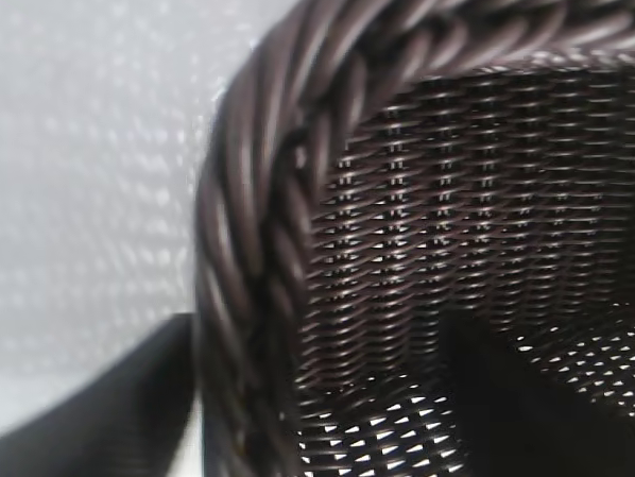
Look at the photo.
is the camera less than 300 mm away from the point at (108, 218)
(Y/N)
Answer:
Y.
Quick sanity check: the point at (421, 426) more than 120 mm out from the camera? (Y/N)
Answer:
Y.
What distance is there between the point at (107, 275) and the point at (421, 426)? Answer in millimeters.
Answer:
137 mm.
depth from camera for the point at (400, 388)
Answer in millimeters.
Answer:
243 mm.
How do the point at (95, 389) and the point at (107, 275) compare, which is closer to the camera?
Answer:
The point at (95, 389).
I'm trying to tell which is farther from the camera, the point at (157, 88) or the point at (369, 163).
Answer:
The point at (369, 163).
